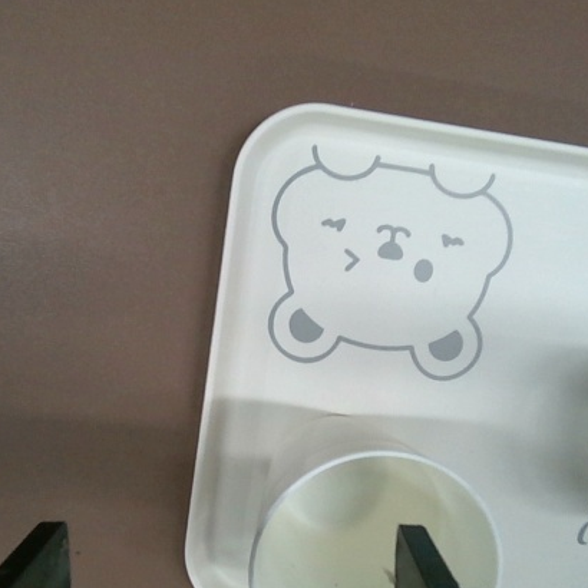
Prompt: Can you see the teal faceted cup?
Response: No

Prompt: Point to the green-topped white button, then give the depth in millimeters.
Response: I can't tell, because I don't see any green-topped white button.

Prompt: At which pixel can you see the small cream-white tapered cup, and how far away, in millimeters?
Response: (356,547), 244 mm

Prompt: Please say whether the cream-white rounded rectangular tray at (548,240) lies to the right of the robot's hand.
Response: Yes

